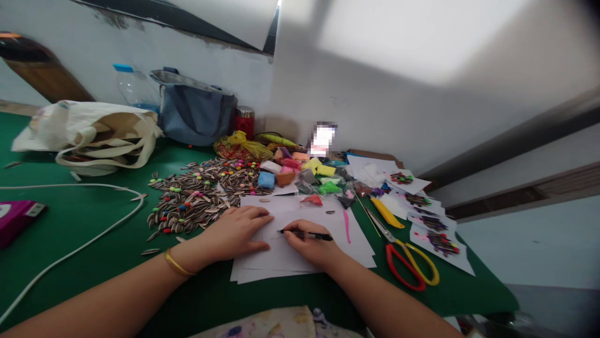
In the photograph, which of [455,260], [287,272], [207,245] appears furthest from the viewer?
[455,260]

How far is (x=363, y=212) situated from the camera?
437 mm

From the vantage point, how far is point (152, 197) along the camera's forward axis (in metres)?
0.339

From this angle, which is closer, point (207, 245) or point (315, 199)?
point (207, 245)

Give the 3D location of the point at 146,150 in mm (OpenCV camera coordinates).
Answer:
(-380, -72, 383)

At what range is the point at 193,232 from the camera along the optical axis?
0.996 ft

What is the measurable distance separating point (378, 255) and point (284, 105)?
0.609m

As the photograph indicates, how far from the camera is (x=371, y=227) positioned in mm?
405

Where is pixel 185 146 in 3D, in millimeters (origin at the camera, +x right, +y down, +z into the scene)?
(-363, -111, 502)

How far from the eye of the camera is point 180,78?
40.0cm

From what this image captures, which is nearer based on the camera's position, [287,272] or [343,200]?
[287,272]

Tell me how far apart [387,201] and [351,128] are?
0.363 m

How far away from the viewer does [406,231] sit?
421 millimetres

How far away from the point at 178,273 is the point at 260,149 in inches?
14.99

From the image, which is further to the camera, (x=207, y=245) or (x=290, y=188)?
(x=290, y=188)

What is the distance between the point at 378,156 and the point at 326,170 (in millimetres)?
307

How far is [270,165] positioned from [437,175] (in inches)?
34.02

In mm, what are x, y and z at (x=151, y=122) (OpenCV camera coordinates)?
(-395, -182, 415)

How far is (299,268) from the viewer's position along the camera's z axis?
0.961 ft

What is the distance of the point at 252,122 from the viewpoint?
1.626 ft

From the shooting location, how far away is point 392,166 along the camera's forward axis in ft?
1.964

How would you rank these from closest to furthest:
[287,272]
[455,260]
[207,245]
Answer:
[207,245] < [287,272] < [455,260]

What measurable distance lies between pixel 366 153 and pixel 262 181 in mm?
496
